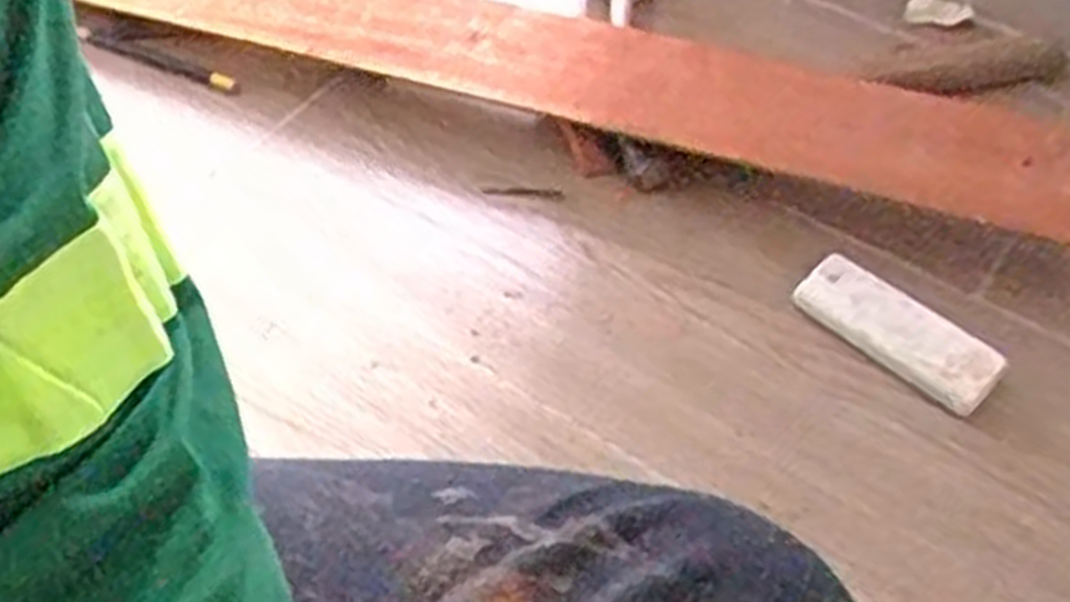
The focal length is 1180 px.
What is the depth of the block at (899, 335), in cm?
61.3
